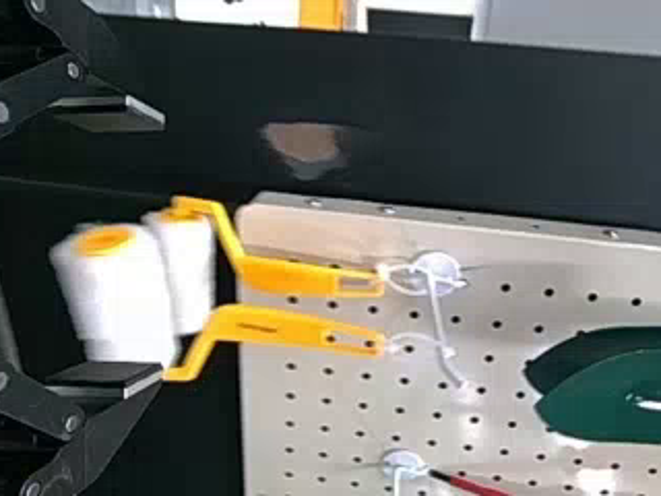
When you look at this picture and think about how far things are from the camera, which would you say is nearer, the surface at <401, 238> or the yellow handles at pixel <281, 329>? yellow handles at pixel <281, 329>
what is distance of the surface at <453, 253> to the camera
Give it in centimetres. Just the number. 29.2
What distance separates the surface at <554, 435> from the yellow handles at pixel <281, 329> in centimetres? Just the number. 24.2
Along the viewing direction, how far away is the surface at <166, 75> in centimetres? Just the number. 32.6
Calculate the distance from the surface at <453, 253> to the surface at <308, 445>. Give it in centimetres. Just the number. 20.6
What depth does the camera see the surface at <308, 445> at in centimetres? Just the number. 37.3
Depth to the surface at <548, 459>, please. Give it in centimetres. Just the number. 34.3
